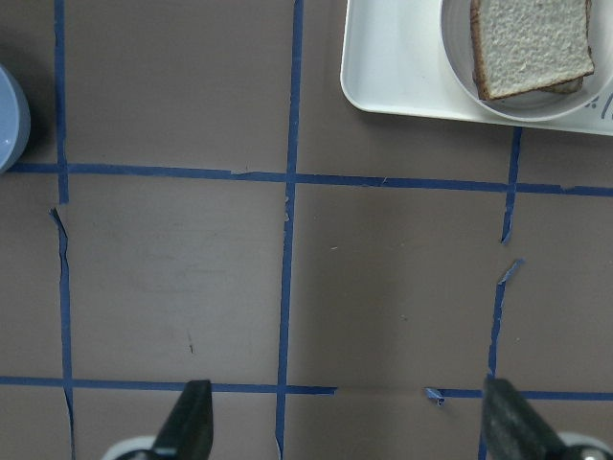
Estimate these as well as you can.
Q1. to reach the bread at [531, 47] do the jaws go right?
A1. Yes.

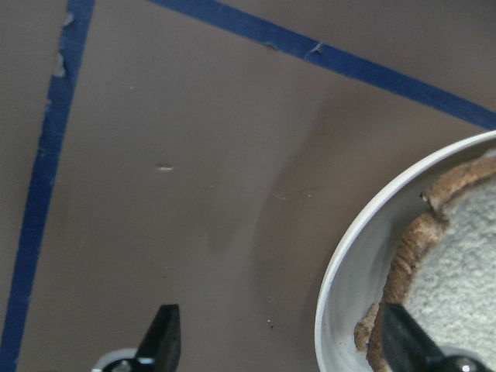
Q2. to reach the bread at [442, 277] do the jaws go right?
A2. Yes.

